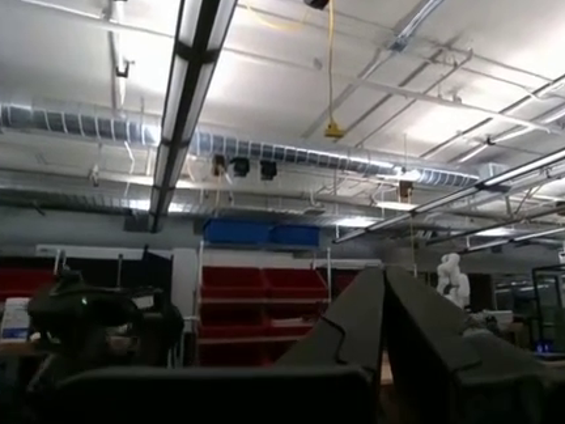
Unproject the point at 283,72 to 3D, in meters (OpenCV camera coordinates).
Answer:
(0.013, -1.091, 3.336)

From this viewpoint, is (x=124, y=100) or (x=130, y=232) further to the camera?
(x=130, y=232)

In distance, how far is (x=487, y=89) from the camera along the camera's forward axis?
138.26 inches

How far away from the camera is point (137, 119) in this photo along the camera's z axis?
372.5 cm

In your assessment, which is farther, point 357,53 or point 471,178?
point 471,178

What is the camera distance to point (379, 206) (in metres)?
5.13

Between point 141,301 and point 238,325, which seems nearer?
point 141,301

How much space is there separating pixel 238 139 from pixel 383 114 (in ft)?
4.56

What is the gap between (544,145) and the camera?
14.510ft

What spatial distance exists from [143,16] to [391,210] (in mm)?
3509

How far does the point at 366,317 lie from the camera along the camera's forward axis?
0.243 ft

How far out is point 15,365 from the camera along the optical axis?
7.405 feet

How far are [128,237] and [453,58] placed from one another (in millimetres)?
3866

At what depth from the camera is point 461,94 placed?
3.60 metres

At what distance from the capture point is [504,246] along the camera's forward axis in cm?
516.2

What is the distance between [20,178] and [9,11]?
2273 mm

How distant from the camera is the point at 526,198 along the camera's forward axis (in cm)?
484.6

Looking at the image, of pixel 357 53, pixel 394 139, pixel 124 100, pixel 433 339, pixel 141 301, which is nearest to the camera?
pixel 433 339

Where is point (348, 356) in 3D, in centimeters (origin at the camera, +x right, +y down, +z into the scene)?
(1.0, 2.1, 6.1)

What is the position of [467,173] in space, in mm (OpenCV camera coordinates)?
(2142, -448, 4674)

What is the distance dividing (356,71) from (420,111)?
93.7cm

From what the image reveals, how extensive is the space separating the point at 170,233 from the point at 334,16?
3201 millimetres

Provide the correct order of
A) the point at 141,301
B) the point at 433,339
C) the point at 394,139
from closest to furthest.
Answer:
1. the point at 433,339
2. the point at 141,301
3. the point at 394,139
